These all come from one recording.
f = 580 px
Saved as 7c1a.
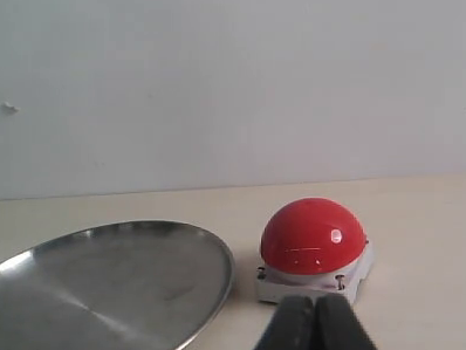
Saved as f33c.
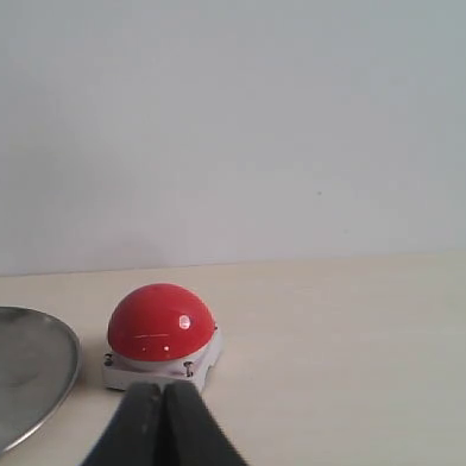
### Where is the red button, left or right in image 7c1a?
right

